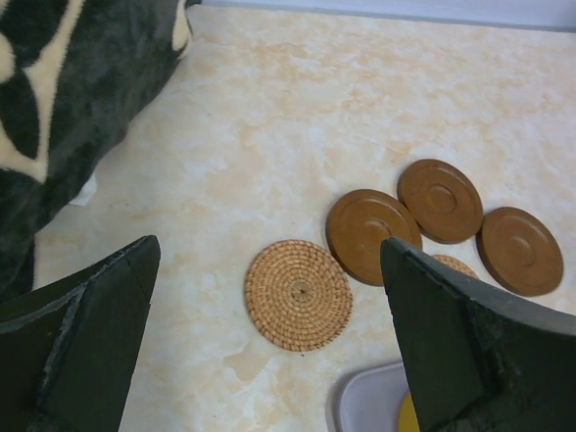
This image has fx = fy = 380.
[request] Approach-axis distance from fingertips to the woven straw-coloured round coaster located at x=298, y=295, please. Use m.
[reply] 0.084 metres.
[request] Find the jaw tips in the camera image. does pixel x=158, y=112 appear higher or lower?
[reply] Higher.
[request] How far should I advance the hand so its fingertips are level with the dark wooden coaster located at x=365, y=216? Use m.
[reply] 0.175 metres.
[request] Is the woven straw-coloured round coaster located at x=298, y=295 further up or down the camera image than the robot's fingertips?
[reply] Down.
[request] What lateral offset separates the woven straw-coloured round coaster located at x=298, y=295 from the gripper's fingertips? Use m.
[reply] Right: 0.028 metres.
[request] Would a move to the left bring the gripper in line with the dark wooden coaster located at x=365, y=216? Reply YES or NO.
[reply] NO.
